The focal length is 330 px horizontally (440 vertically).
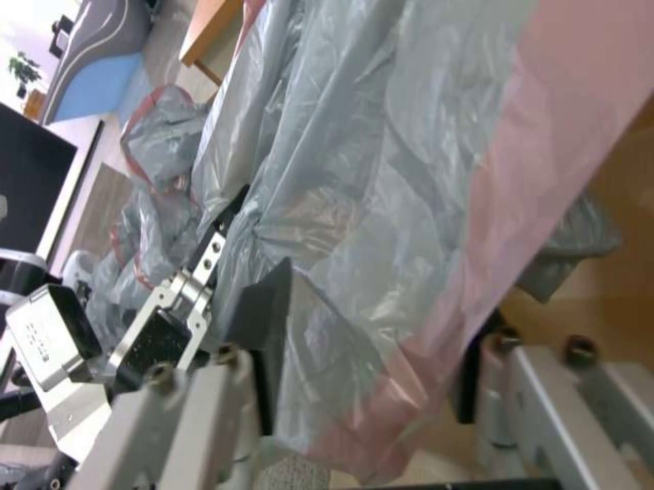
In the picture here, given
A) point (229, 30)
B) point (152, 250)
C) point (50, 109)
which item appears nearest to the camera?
point (229, 30)

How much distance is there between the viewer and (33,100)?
4058 millimetres

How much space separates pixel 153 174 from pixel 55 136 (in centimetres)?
464.0

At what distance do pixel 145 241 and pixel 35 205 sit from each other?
4.424m

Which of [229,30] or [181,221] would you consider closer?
[229,30]

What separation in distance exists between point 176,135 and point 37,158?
4.512 metres

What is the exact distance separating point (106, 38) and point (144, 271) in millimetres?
4430

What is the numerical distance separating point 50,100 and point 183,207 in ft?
14.840

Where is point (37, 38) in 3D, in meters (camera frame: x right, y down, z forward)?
(-3.537, -1.894, 4.015)

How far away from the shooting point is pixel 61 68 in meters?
3.928

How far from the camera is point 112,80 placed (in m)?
4.415

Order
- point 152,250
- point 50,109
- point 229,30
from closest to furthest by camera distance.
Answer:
point 229,30 → point 152,250 → point 50,109

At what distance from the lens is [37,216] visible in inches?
156.99

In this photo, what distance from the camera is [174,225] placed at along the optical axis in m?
0.908

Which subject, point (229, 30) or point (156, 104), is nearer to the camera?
point (229, 30)

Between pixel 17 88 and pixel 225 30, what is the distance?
5.196m

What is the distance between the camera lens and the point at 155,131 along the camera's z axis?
0.909m

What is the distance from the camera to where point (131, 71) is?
14.769 ft

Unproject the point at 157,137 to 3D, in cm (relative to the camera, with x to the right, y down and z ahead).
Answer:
(-46.8, -22.2, 90.5)

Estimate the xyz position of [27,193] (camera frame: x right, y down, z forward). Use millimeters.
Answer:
(-3575, -465, 3912)

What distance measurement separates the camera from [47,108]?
161.88 inches

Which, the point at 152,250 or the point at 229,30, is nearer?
the point at 229,30

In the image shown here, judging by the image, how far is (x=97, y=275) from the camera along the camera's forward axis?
107.6cm
